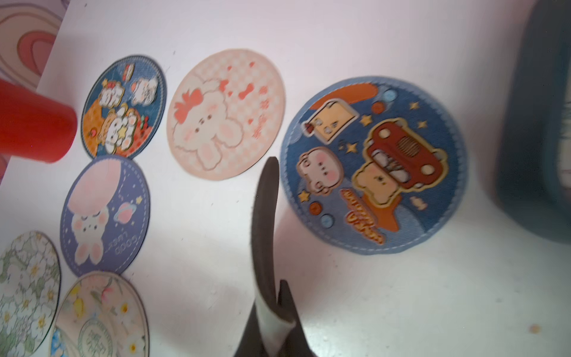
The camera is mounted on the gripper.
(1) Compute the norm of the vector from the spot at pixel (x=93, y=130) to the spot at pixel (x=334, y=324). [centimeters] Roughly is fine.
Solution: 44 centimeters
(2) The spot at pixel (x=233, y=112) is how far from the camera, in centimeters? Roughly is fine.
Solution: 27 centimeters
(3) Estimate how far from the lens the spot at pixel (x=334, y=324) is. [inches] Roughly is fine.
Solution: 8 inches
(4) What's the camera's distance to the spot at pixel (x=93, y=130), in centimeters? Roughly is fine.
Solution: 33 centimeters
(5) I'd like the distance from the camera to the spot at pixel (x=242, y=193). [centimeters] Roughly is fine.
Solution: 25 centimeters
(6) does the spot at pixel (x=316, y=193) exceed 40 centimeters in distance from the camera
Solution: No
